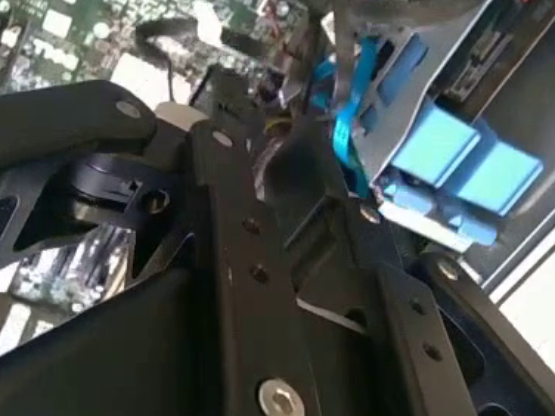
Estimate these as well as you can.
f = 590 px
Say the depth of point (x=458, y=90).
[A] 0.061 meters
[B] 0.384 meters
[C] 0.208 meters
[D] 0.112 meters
[C]
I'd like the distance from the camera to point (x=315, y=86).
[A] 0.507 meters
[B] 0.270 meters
[B]
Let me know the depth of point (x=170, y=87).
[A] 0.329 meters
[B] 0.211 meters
[A]
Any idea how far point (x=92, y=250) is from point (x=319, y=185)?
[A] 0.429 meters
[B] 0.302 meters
[B]
